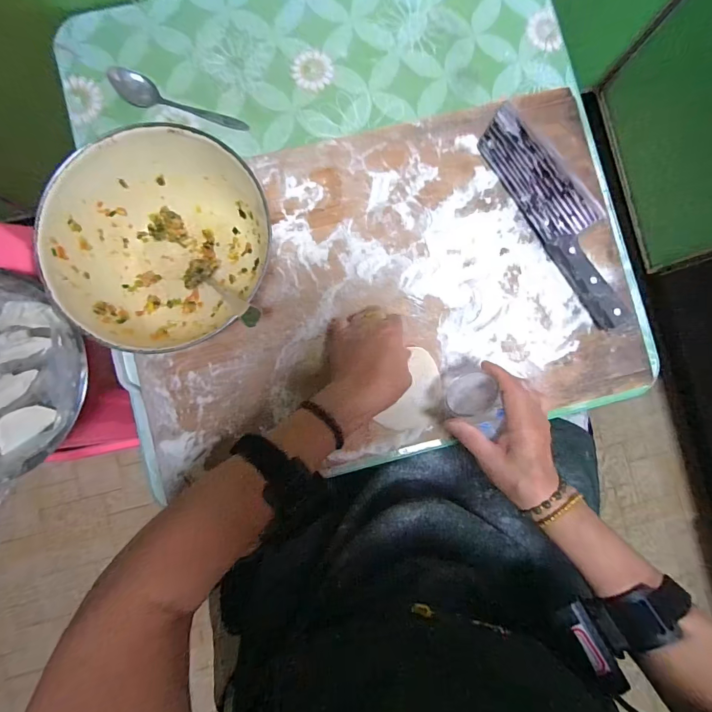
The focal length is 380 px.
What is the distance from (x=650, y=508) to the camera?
0.943m

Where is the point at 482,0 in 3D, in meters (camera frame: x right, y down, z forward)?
(0.156, -0.440, 0.476)

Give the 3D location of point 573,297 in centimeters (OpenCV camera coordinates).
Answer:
(24.6, -6.6, 43.4)

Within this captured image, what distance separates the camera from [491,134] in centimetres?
44.5

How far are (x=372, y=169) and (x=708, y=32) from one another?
0.731m

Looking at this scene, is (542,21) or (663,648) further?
(542,21)

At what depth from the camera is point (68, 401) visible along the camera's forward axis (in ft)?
1.452

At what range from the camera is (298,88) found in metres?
0.463

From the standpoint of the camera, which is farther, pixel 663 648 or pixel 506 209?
pixel 506 209

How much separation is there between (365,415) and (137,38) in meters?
0.531

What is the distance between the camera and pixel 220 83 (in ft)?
1.505

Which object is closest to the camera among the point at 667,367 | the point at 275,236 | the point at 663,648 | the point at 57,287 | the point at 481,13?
the point at 663,648

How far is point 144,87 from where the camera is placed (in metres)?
0.446

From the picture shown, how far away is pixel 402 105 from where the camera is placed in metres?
0.463

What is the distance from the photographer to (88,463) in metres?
0.922

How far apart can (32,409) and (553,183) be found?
66.9 cm

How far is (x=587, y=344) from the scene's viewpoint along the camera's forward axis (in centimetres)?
43.4

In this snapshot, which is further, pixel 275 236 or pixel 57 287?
pixel 275 236

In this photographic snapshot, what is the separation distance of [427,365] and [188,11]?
0.514 metres

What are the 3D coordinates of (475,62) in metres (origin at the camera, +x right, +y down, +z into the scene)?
(0.146, -0.358, 0.470)

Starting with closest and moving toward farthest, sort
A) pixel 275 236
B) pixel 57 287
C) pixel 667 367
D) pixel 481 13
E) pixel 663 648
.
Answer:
pixel 663 648
pixel 57 287
pixel 275 236
pixel 481 13
pixel 667 367

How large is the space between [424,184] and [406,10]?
23.1 centimetres

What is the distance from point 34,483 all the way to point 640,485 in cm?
143.1
